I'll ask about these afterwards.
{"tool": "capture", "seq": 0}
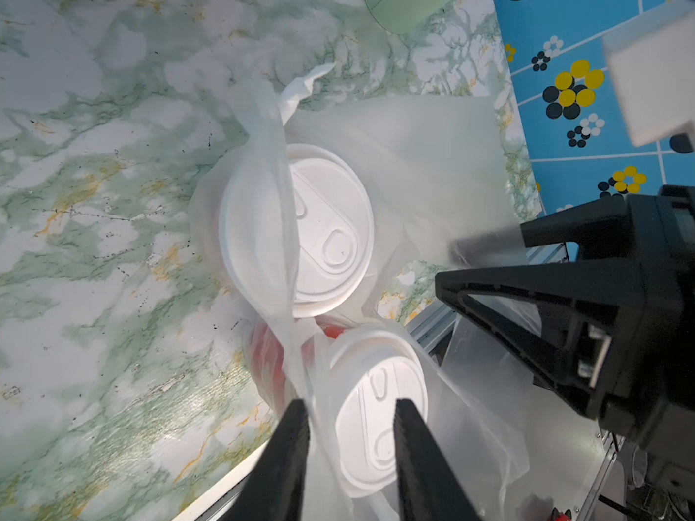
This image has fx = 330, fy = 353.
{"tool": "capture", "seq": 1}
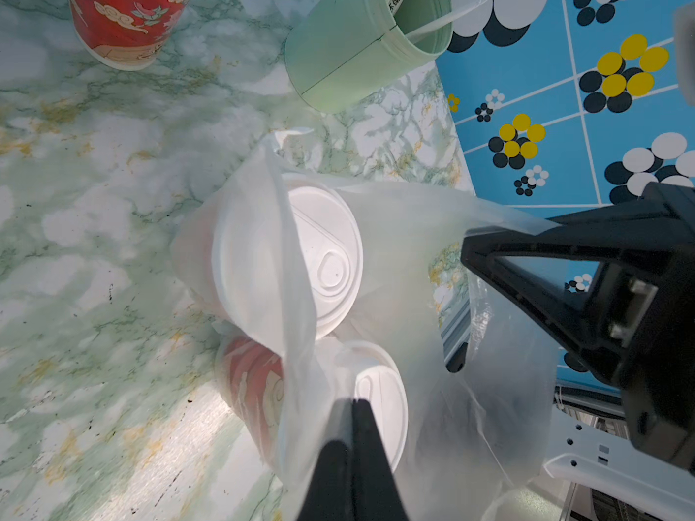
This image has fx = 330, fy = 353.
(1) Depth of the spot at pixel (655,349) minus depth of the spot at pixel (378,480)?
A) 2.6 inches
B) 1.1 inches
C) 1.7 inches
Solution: A
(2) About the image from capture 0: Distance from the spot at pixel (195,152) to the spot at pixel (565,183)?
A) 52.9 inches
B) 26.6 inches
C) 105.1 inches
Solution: B
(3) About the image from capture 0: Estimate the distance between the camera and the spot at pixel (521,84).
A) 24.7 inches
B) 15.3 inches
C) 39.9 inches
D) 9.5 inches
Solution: A
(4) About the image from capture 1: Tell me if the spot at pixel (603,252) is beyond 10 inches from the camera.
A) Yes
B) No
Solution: B
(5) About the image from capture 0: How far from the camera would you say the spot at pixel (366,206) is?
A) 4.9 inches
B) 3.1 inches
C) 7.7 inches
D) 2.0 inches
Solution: C
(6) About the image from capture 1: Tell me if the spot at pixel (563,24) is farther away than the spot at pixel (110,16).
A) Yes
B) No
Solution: A
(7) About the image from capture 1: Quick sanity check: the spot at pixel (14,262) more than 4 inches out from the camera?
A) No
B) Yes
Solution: B
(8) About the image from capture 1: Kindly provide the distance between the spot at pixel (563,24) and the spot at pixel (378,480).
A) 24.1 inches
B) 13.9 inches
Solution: A
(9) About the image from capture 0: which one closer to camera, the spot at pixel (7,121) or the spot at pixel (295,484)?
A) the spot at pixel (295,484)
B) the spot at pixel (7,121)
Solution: A
